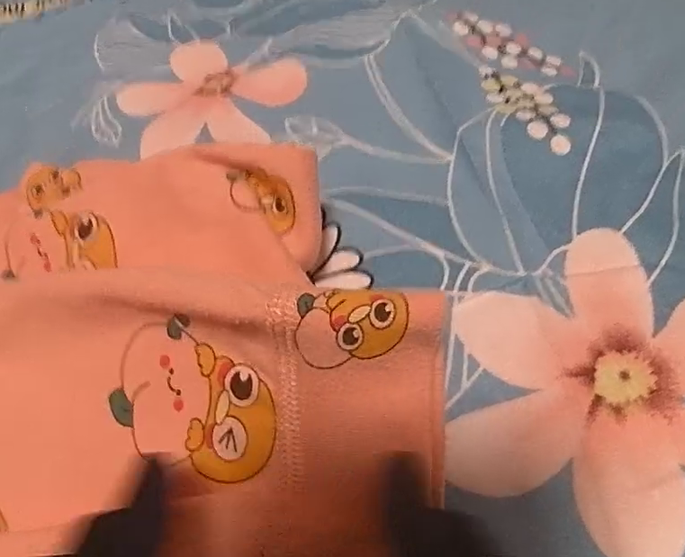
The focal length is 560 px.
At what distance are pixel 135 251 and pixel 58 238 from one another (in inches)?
1.34

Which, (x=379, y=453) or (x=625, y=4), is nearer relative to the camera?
(x=379, y=453)

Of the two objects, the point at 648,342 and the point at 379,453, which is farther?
the point at 648,342

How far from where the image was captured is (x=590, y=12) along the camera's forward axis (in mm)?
262

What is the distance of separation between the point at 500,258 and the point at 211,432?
0.102 m

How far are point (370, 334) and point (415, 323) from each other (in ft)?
0.035

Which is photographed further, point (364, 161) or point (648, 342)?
point (364, 161)

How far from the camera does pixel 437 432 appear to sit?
0.127m

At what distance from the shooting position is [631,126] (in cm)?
20.1

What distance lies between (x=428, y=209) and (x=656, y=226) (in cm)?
8.4

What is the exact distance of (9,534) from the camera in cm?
11.8

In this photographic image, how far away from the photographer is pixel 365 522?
11.4 centimetres

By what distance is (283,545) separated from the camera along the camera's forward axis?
0.112 meters

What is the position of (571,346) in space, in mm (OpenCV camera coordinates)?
(67, 19, 153)

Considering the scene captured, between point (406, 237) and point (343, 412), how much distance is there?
6.9cm

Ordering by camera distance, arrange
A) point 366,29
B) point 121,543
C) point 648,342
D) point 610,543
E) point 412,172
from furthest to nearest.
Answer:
1. point 366,29
2. point 412,172
3. point 648,342
4. point 610,543
5. point 121,543

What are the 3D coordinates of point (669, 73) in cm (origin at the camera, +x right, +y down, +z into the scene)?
(16.4, -10.4, 22.9)

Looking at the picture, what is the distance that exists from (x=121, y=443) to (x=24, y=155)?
0.531ft

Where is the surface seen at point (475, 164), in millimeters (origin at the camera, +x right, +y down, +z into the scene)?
(48, -41, 195)

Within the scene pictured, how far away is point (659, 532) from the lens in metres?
0.120

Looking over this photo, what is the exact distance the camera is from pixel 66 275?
0.151 metres

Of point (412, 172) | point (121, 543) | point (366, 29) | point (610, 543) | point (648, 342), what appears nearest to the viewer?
point (121, 543)

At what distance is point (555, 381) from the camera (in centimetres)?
14.7
